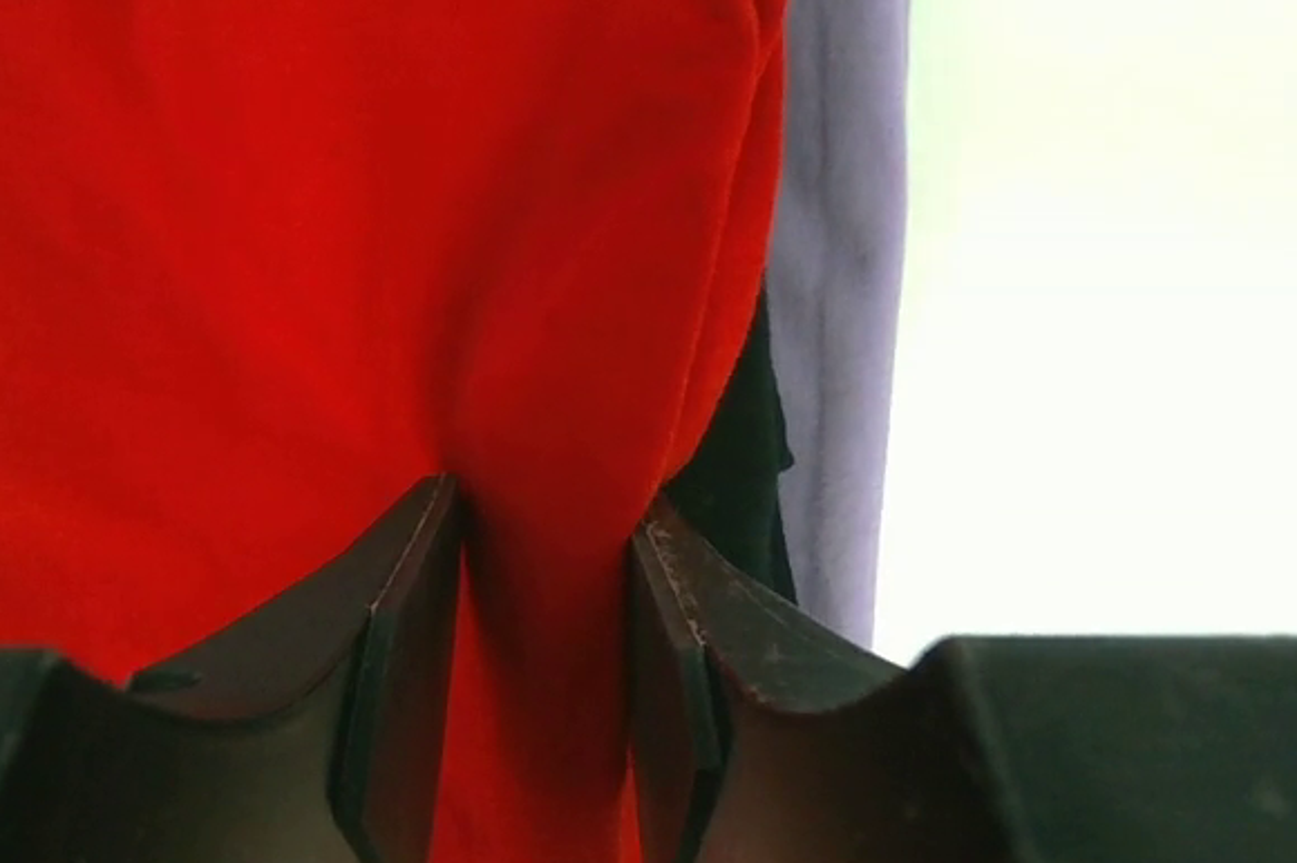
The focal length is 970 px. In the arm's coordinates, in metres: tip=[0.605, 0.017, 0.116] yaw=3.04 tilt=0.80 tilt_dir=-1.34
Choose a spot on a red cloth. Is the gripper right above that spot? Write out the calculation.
Red cloth: at (231, 217)
Going straight down, the gripper lands at: (529, 496)
Error right in the image ~ -0.053 m
Error up in the image ~ 0.043 m
Image right, in the arm's axes = (cos(yaw), sin(yaw)) = (cos(3.04), sin(3.04)) = (-0.995, 0.101)
Image up, in the arm's axes = (-sin(yaw), cos(yaw)) = (-0.101, -0.995)
Move = error right * image right + error up * image up = -0.053 * (-0.995, 0.101) + 0.043 * (-0.101, -0.995) = (0.048, -0.048) m
New position = tip + move = (0.605, 0.017) + (0.048, -0.048) = (0.653, -0.031) m
Distance to move = sqrt(0.048**2 + (-0.048)**2) = 0.068 m
Lined up (within 0.02 m)? 0.068 >= 0.02, so no
